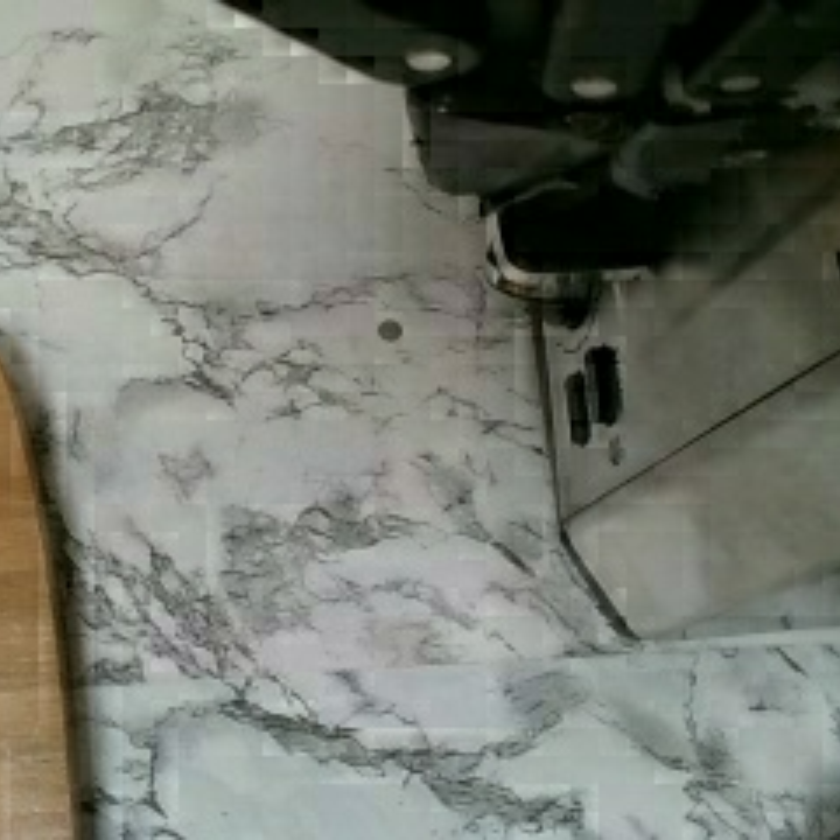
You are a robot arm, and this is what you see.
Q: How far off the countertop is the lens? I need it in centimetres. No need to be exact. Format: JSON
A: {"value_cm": 26}
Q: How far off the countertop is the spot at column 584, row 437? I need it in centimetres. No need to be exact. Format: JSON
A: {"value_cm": 5}
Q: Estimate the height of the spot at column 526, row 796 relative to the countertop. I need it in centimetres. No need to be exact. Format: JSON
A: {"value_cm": 0}
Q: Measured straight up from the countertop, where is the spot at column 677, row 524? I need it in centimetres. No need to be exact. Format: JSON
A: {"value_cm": 8}
